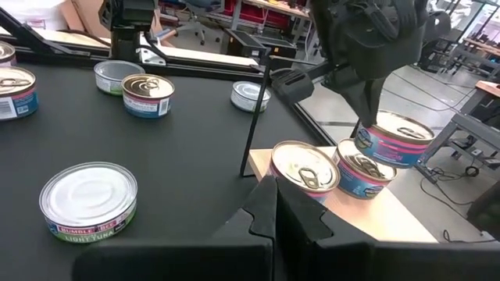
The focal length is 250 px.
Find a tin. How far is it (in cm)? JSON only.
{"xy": [398, 136], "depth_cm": 28.9}
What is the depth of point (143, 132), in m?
0.402
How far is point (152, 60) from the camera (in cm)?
56.9
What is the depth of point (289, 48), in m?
2.389
